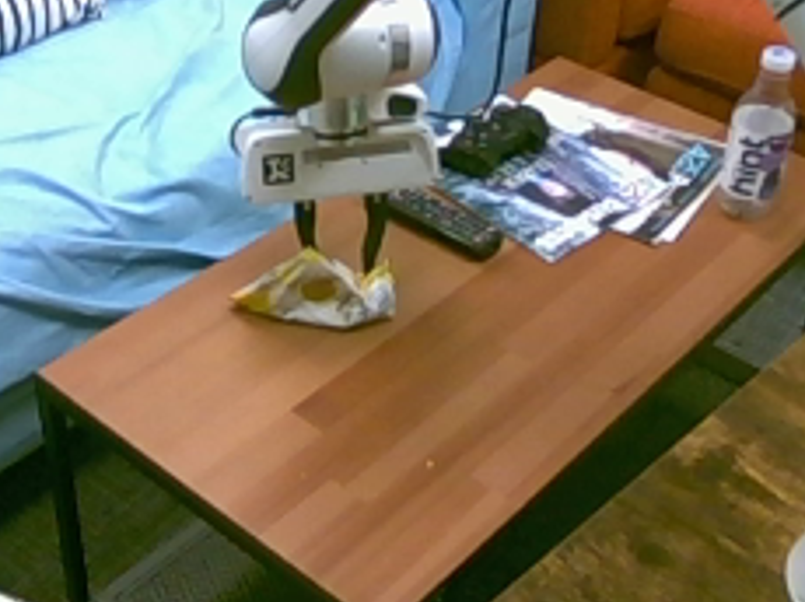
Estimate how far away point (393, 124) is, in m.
1.354
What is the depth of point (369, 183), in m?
1.381
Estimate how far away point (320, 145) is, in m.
1.361
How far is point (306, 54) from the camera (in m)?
1.161
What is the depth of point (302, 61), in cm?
116.6
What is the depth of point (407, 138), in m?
1.374
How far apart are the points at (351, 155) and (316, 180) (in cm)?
4.2
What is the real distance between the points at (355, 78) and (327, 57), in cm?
5.0
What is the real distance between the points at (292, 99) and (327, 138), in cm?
15.6
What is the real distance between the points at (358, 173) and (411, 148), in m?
0.057
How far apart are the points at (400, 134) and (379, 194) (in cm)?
6.6
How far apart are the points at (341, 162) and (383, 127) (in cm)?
5.5
